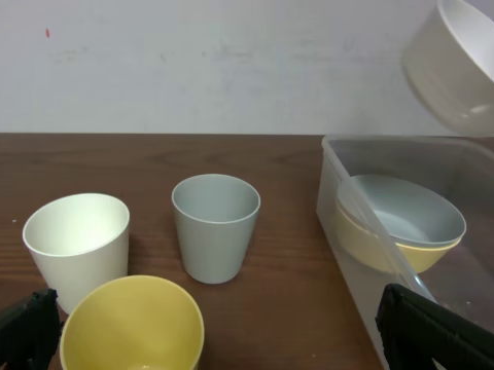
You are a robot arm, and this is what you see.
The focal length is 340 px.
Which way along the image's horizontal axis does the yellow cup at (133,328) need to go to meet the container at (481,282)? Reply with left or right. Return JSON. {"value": "right"}
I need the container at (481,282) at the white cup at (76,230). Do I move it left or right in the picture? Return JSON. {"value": "left"}
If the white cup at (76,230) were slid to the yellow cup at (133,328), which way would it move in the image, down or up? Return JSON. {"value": "down"}
